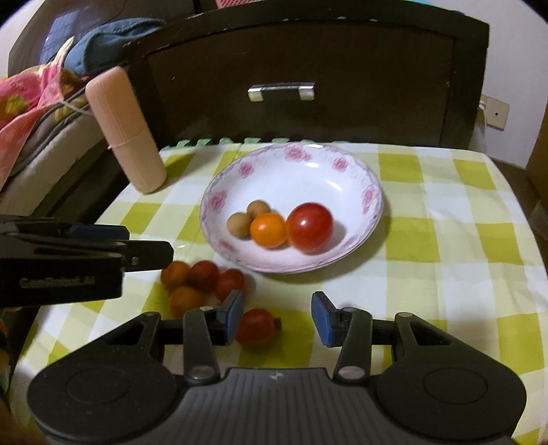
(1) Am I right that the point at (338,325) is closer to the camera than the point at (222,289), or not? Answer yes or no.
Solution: yes
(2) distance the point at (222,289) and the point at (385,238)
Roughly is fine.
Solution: around 16 centimetres
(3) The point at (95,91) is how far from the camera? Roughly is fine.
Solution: around 20 centimetres
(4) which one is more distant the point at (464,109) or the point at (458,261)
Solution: the point at (464,109)
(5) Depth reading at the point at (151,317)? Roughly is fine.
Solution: around 8 centimetres
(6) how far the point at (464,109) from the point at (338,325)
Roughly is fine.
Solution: around 33 centimetres
